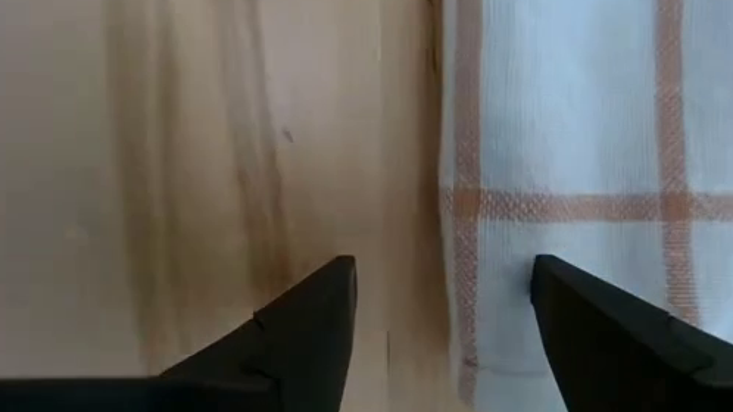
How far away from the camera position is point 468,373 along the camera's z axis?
116mm

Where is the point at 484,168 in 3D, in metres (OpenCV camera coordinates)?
(0.027, -0.009, 0.108)

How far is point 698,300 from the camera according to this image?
0.12m

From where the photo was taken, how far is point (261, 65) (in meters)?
0.10

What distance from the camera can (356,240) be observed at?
0.377 ft

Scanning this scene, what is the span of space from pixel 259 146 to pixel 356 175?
0.02m

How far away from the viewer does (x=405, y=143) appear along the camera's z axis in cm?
11.4

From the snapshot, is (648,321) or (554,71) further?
(554,71)

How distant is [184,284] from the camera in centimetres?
10.2

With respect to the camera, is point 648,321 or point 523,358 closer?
point 648,321

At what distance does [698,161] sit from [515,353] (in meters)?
0.07

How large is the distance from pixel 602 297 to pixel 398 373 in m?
0.07

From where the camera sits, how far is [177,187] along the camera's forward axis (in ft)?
0.32

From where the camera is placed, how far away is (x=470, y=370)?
0.378ft

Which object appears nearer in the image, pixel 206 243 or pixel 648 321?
pixel 648 321

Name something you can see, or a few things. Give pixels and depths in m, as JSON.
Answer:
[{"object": "towel", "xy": [613, 152], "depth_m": 0.114}]

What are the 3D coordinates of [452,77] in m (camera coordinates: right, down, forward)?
(0.020, -0.029, 0.107)

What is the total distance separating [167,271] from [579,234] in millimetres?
94
